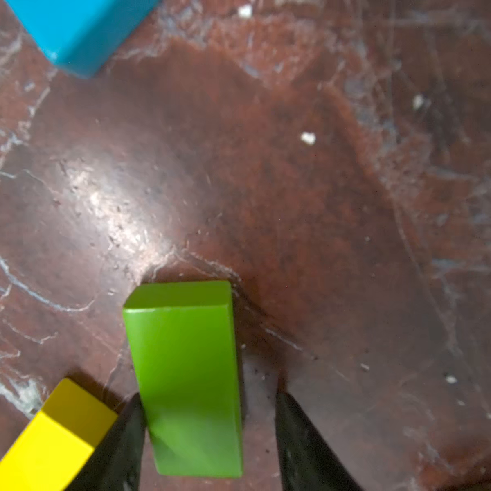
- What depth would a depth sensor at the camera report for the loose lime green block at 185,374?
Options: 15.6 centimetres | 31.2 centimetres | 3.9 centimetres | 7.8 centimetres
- 7.8 centimetres
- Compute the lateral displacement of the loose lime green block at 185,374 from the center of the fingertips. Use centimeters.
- Left 0.8 centimetres.
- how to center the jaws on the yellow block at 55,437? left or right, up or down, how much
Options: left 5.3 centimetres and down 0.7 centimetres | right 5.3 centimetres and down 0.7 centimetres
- left 5.3 centimetres and down 0.7 centimetres
